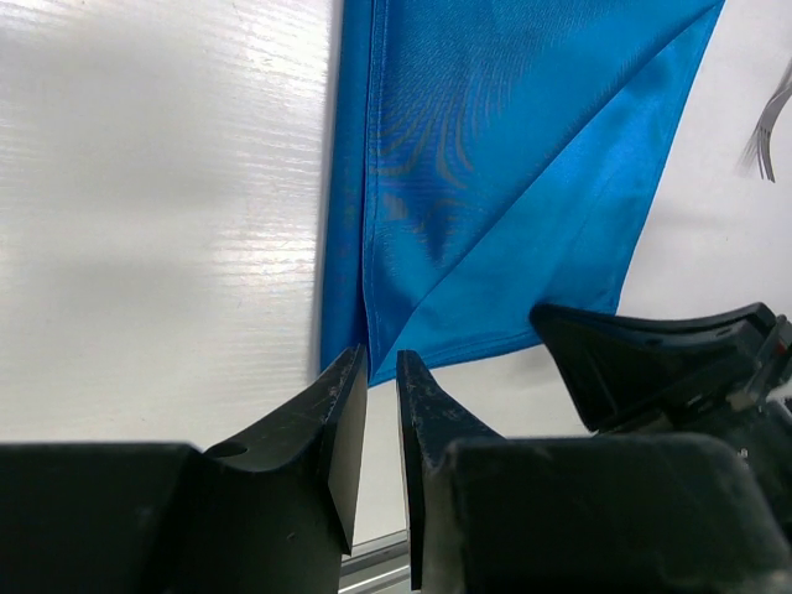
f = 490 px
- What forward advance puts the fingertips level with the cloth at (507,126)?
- 147 millimetres
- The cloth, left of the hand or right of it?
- right
